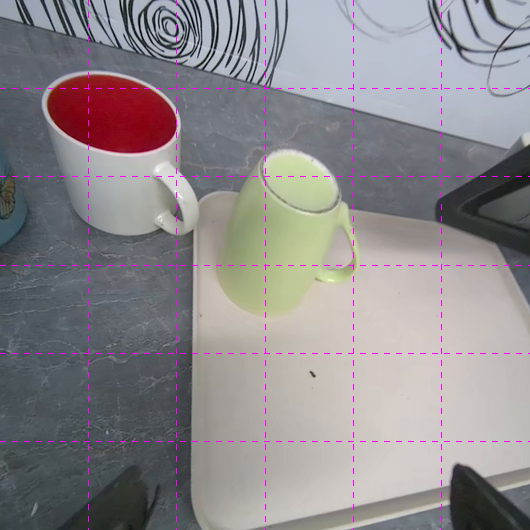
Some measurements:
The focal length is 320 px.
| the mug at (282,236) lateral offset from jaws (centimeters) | left 1.2 |
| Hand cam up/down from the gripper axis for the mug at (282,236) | up |
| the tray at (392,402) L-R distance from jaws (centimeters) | right 7.8 |
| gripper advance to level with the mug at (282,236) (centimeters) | 14.3 |
